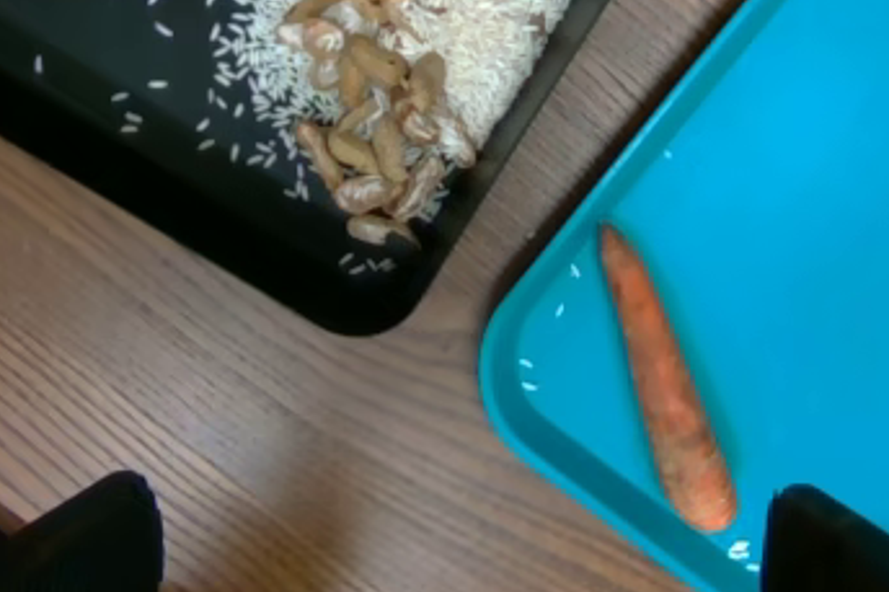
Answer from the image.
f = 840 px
If a gripper meant to grasp the rightmost of the nut-shell scraps at (x=373, y=104) or the carrot at (x=662, y=383) in the image slipped onto the other one, which did it end up grasping?
the nut-shell scraps
After a horizontal flip of the picture, would the nut-shell scraps at (x=373, y=104) sit further to the left or right than the carrot at (x=662, y=383)?
right
